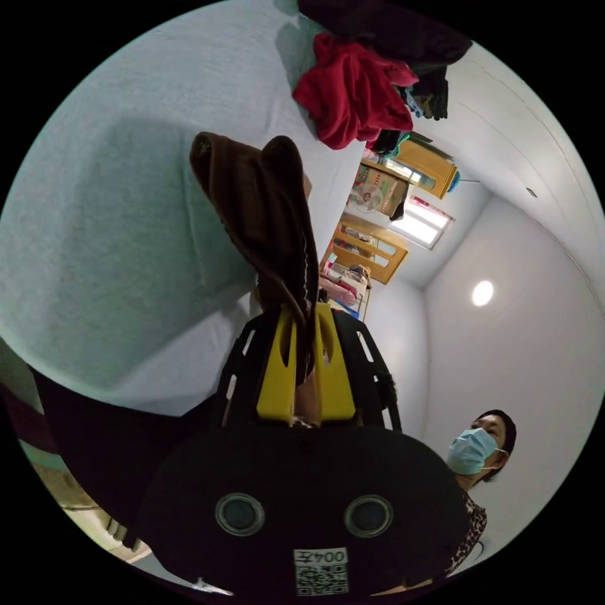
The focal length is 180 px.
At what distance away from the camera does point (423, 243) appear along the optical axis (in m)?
3.64

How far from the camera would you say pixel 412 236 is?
12.069 feet

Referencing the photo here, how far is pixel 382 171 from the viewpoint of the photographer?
9.256 feet

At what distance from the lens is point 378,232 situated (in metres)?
3.58

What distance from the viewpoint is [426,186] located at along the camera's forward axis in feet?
9.05

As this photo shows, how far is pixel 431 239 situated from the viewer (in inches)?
139.03

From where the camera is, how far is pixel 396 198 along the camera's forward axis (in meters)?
3.13

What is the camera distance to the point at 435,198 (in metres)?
2.90
